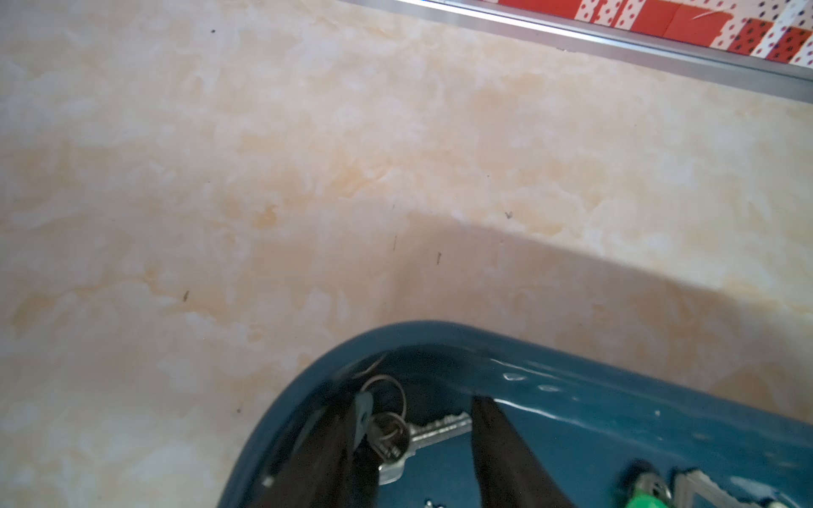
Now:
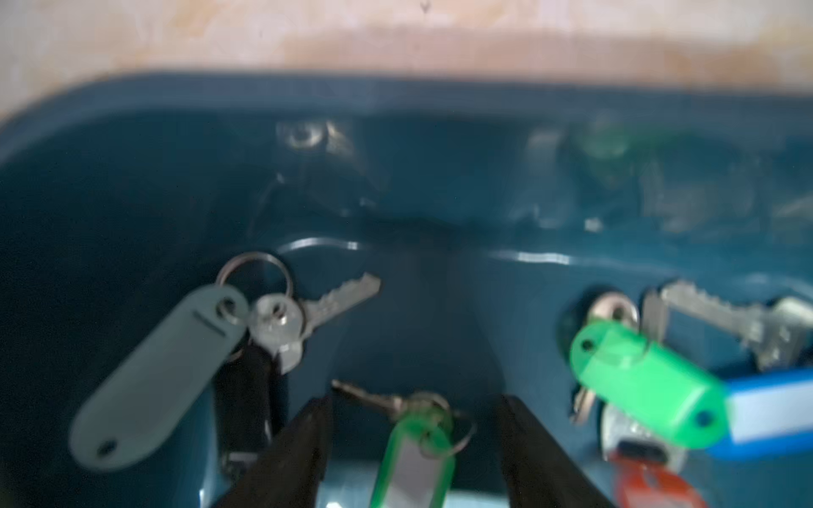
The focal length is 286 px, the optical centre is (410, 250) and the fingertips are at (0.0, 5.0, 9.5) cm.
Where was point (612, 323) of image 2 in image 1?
[652, 498]
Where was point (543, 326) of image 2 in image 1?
[597, 489]
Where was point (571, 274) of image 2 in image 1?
[617, 446]
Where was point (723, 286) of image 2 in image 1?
[730, 483]
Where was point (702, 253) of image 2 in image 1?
[714, 455]
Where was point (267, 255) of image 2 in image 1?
[395, 380]
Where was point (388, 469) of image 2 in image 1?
out of view
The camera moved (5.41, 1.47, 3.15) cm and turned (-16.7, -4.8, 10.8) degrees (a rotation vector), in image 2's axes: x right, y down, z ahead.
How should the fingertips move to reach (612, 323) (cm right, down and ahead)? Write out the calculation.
Match in image 1: (652, 498)
Lens distortion: small
Corrected for the turn = (652, 498) rotated by (16.7, 4.8, -10.8) degrees = (683, 348)
Shift in x = 683 − 612 = 71 px
Pixels from centre = 683 − 410 = 273 px
Depth = (focal length × move right − pixels from centre × move ahead) / shift = (286 × 5.41 − 273 × 3.15) / 71 = (1547.26 − 859.95) / 71 = 687.31 / 71 = 9.7 cm
Right of the camera ≈ 6.9 cm
Down from the camera ≈ 2.3 cm
From the fingertips = (right, down, depth) − fingertips = (6.9, 2.3, 9.7) − (0.0, 5.0, 9.5) = (6.9, -2.7, 0.2) cm
Between the fingers? no
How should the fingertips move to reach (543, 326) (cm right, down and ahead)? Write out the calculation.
Match in image 1: (597, 489)
Lens distortion: small
Corrected for the turn = (597, 489) rotated by (16.7, 4.8, -10.8) degrees = (630, 347)
Shift in x = 630 − 543 = 87 px
Pixels from centre = 630 − 410 = 220 px
Depth = (focal length × move right − pixels from centre × move ahead) / shift = (286 × 5.41 − 220 × 3.15) / 87 = (1547.26 − 693) / 87 = 854.26 / 87 = 9.8 cm
Right of the camera = (x − centre x) × depth / focal length = (543 − 410) × 9.8 / 286 = 4.6 cm
Down from the camera = (y − centre y) × depth / focal length = (326 − 250) × 9.8 / 286 = 2.6 cm
From the fingertips = (right, down, depth) − fingertips = (4.6, 2.6, 9.8) − (0.0, 5.0, 9.5) = (4.6, -2.4, 0.3) cm
Between the fingers? no
